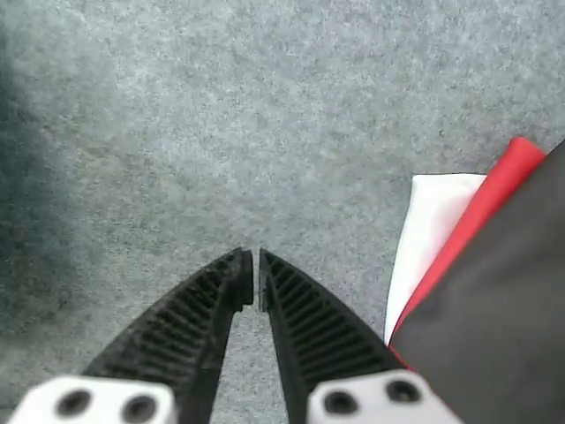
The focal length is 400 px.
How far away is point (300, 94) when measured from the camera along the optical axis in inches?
8.56

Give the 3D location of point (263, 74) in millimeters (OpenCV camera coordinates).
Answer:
(-7, -72, 216)

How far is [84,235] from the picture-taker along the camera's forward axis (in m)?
0.23

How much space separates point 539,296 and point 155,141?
21.0cm

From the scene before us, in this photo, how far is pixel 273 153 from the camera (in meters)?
0.22

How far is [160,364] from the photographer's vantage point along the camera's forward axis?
84mm

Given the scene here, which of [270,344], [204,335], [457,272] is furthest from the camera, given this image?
[270,344]

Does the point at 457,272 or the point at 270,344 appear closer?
the point at 457,272

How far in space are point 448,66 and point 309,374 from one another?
0.19m

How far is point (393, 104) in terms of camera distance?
0.714 ft

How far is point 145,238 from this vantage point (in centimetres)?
23.5

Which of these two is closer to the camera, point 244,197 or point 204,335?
point 204,335

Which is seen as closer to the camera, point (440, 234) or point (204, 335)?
point (204, 335)

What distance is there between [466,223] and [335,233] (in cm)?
6.9

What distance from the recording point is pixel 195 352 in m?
0.09

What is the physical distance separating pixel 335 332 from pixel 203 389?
3.3cm

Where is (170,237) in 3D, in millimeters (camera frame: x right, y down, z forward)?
(-62, 16, 234)

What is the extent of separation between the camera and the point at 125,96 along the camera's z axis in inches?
8.67

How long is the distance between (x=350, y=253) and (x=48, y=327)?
7.45 inches

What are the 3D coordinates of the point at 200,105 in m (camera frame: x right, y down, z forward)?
(-0.042, -0.057, 0.220)

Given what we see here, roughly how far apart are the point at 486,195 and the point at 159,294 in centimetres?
19.2

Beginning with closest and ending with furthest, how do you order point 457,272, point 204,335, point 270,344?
point 204,335, point 457,272, point 270,344

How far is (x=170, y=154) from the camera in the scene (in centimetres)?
22.5
